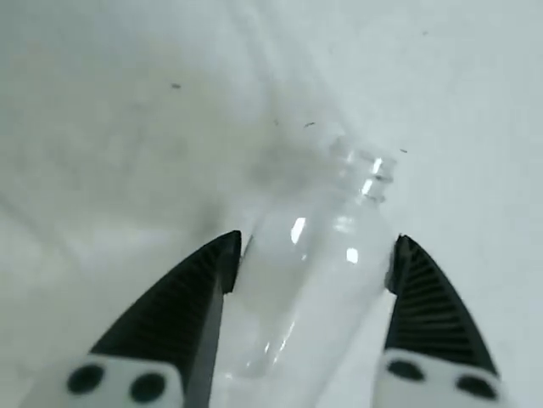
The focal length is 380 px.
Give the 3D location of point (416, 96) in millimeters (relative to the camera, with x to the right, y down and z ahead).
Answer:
(51, -40, 142)

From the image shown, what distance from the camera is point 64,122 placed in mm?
117

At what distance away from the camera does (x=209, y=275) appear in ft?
0.362

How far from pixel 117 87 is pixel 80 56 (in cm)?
1.3

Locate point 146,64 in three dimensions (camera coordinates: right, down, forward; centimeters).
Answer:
(-4.0, -4.3, 11.7)

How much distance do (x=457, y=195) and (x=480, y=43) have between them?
58 millimetres

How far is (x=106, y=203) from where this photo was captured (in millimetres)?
127

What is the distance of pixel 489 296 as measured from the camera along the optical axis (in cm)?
17.9

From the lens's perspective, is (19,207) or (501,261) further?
(501,261)

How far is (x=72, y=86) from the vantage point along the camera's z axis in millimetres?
114

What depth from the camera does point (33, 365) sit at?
0.453ft

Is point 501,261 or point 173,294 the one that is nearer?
point 173,294

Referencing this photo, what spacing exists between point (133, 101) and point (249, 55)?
39 millimetres

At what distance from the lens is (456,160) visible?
0.153 m

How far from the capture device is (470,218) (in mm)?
162

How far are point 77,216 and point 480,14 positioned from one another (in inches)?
6.24

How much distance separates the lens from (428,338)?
88 mm

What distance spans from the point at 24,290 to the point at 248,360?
0.088 metres

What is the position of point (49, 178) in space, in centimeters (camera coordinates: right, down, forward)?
(-7.2, -0.8, 12.0)

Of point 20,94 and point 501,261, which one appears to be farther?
point 501,261

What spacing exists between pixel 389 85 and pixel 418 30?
0.021 m
